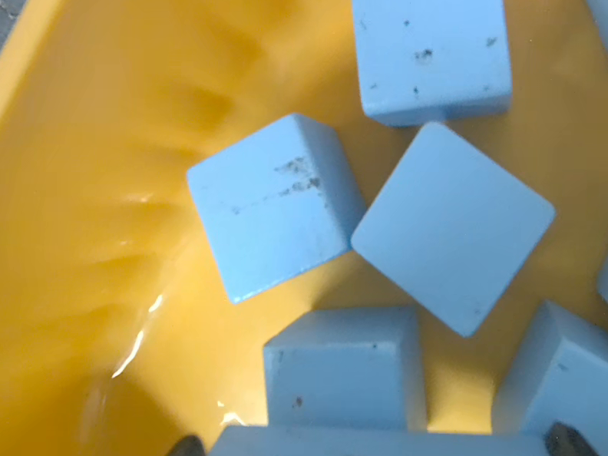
| the blue block at 454,225 aperture needed | 0.030 m. |
| the blue cube at 275,193 camera distance | 0.109 m. |
| measured distance the blue block at 454,225 to the blue cube at 275,193 | 0.038 m. |
